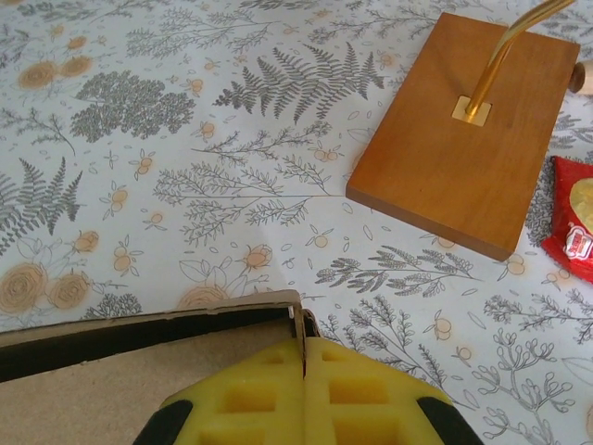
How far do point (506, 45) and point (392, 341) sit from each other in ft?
0.660

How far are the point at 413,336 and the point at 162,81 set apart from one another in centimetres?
32.3

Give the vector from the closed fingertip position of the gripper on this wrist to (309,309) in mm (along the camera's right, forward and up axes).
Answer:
(5, 152, -23)

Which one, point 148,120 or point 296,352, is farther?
point 148,120

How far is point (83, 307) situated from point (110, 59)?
10.37 inches

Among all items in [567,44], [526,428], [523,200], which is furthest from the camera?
[567,44]

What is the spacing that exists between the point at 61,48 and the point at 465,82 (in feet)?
1.367

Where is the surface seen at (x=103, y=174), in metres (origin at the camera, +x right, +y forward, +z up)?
(-0.170, 0.312, 0.041)

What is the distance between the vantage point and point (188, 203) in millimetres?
291

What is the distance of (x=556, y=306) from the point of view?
9.09 inches

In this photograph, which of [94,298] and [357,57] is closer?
[94,298]

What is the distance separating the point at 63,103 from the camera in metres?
0.355

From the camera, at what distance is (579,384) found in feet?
0.694

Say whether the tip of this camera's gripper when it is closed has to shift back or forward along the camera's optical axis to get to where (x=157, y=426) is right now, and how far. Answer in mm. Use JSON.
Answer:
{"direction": "back", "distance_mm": 35}

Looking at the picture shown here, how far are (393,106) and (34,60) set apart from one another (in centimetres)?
38.4

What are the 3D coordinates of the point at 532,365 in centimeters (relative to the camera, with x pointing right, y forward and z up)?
(14.2, 21.8, -8.7)

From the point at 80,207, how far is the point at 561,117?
0.405m

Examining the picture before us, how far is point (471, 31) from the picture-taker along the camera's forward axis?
321mm

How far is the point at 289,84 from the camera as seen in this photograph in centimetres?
33.7

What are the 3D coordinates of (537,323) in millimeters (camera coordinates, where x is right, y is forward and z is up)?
(152, 228, -64)

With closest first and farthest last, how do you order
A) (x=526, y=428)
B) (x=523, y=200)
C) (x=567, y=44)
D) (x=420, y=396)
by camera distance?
(x=420, y=396) → (x=526, y=428) → (x=523, y=200) → (x=567, y=44)

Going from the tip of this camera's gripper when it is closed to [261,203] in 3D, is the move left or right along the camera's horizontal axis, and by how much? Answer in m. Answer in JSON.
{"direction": "left", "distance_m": 0.031}

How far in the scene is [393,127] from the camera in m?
0.283

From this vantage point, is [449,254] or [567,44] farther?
[567,44]

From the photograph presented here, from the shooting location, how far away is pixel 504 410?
0.687ft

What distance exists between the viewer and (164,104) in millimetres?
341

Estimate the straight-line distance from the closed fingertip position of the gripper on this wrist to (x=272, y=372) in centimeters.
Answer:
2.1
